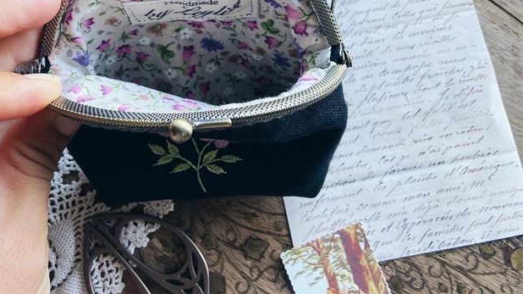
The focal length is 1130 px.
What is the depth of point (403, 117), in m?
0.41
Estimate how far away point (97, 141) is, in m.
0.35
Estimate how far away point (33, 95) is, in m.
0.33
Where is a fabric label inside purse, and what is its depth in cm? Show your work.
Position in the image: (195, 8)
Edge pixels: (128, 13), (258, 4)
Size in the image = √((258 - 128)² + (13 - 4)²) = 130 px
True size ≈ 4.3 cm
Distance = focal length × true size / size in the image = 1130 × 4.3 / 130 = 37.4 cm
